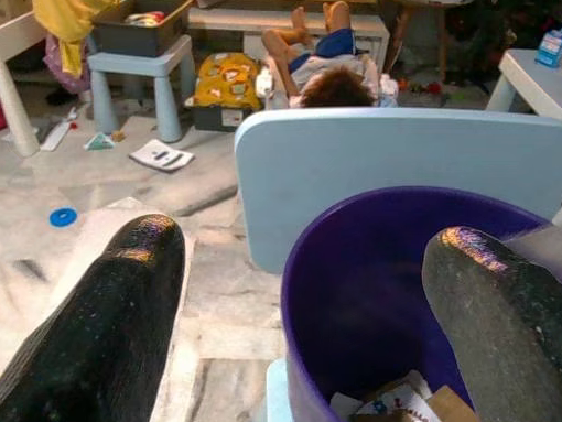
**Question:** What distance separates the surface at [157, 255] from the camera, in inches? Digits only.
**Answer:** 3.3

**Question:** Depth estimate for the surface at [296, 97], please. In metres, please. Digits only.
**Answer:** 1.378

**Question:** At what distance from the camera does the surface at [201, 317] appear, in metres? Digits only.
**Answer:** 1.014

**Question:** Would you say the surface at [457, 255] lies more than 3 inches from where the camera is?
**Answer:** yes

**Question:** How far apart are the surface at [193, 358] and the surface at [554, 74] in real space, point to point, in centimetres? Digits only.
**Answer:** 101.6

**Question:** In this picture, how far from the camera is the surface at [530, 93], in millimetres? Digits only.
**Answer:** 993

